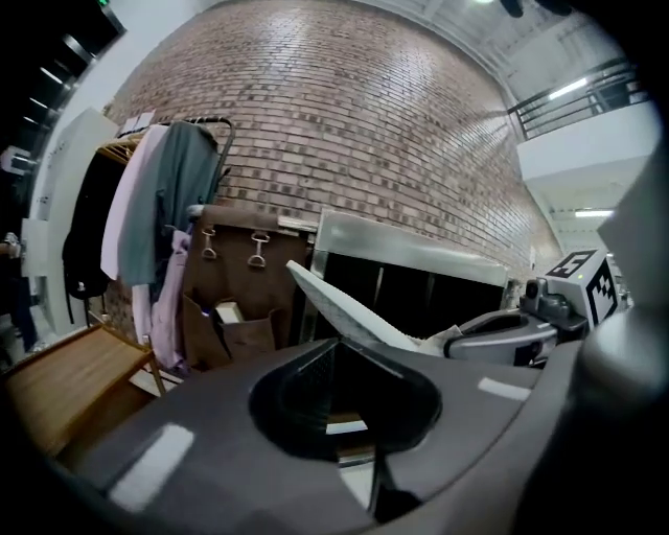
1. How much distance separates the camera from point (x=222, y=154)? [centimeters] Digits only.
47.9
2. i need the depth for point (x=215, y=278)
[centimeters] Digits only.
28.3
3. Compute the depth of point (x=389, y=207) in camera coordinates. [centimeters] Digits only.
86.7
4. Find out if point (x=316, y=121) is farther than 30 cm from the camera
Yes.
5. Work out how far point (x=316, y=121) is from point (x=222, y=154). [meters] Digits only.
0.587
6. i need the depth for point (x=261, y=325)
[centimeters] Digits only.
25.8
